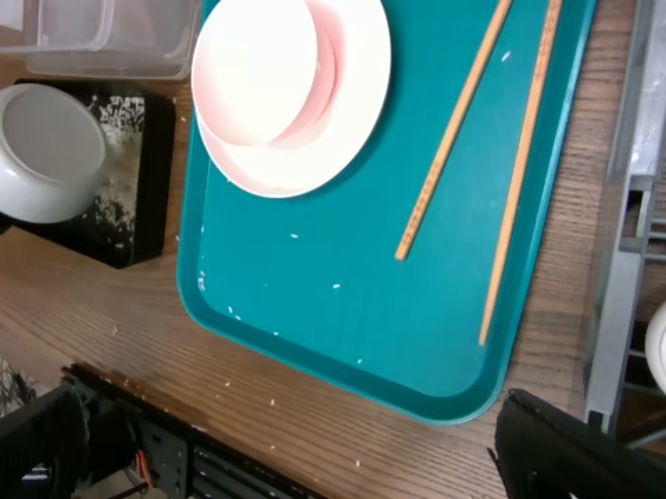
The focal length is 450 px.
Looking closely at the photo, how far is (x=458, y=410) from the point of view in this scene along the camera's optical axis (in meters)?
0.310

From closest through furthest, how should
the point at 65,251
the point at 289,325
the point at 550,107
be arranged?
the point at 550,107 < the point at 289,325 < the point at 65,251

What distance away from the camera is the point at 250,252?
1.314 feet

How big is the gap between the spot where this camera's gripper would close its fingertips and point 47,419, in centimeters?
4.6

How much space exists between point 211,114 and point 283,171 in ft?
0.239

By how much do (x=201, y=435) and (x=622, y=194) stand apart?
415mm

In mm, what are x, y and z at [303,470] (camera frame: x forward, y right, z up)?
(396, -27, -195)

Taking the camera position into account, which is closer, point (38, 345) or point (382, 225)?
point (382, 225)

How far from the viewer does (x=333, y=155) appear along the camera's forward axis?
0.335 m

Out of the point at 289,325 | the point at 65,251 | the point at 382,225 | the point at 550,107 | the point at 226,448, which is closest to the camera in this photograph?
the point at 550,107

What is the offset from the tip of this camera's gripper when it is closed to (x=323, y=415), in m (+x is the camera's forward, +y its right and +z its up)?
(0.286, 0.001, -0.105)

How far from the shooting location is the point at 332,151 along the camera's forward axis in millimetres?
336

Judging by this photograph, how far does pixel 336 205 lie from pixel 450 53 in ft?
0.430

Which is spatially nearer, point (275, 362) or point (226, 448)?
point (275, 362)

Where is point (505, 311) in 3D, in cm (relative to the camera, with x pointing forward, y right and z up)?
(29.6, 10.8, -3.9)

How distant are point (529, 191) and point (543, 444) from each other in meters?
0.230

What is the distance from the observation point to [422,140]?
1.041 feet

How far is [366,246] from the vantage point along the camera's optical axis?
0.344 metres

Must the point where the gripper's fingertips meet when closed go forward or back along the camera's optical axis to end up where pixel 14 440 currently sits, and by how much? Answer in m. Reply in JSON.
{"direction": "back", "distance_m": 0.027}

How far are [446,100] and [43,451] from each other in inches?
11.71

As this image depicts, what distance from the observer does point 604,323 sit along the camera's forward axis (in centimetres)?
18.9

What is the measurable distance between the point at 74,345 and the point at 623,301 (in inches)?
23.71

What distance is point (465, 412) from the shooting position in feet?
0.997

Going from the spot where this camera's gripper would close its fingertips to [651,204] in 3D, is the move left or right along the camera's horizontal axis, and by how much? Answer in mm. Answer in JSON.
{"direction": "right", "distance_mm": 129}

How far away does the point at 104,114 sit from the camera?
0.454 metres

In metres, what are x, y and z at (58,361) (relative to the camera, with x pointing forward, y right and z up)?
(0.588, -0.380, -0.155)
